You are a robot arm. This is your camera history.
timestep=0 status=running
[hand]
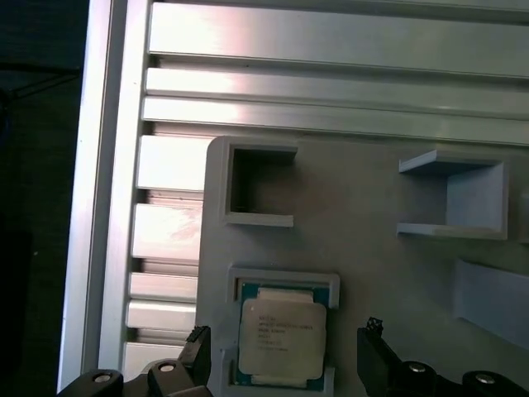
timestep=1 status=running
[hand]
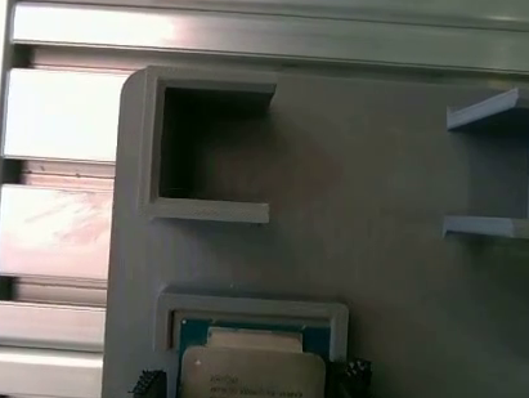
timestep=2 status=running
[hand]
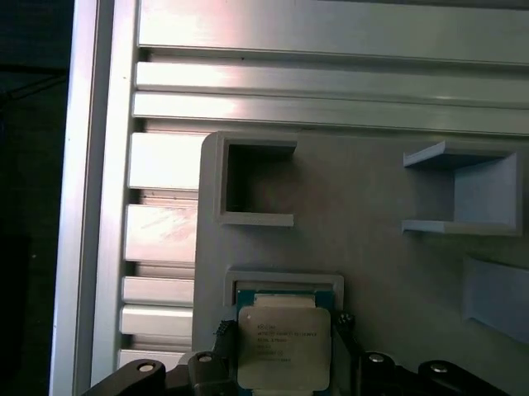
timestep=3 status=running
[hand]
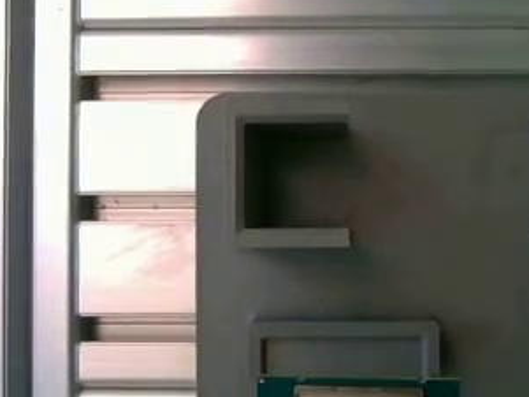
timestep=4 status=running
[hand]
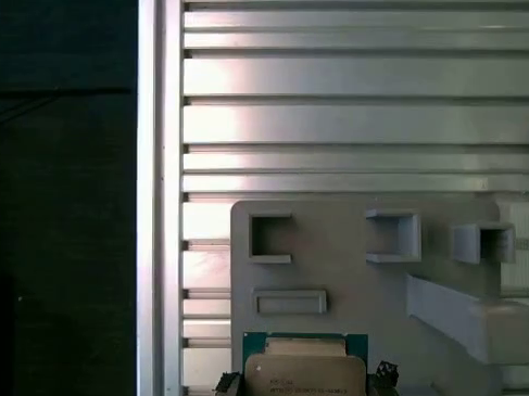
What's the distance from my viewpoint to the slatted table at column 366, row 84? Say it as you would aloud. thirty-six centimetres
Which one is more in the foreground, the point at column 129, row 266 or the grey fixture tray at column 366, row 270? the grey fixture tray at column 366, row 270
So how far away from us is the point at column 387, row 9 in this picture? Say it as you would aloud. thirty-six centimetres
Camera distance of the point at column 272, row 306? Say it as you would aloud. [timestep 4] thirty-three centimetres
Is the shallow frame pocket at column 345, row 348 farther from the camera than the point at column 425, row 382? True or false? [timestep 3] true
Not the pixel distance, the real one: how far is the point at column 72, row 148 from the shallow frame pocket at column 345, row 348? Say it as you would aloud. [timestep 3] eleven centimetres
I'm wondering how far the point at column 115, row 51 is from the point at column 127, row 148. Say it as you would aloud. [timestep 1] four centimetres
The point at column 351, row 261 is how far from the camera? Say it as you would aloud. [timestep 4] thirty-four centimetres
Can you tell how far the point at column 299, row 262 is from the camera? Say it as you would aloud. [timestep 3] twenty-two centimetres
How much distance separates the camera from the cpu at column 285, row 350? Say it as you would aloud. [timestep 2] fifteen centimetres
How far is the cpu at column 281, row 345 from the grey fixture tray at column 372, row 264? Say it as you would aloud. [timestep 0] seven centimetres
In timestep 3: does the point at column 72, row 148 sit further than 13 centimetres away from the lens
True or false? true
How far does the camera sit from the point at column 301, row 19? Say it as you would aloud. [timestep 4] thirty-six centimetres
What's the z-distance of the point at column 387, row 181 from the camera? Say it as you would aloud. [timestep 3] twenty-two centimetres
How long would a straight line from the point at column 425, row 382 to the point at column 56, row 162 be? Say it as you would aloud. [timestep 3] fourteen centimetres
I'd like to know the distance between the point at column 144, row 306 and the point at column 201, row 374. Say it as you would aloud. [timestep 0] eight centimetres
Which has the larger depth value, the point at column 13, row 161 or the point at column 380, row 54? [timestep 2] the point at column 13, row 161
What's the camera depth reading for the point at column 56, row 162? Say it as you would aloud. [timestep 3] twenty-four centimetres
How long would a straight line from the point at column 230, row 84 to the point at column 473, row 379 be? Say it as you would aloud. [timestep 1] twelve centimetres
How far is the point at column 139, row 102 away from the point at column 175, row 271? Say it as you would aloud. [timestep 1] six centimetres
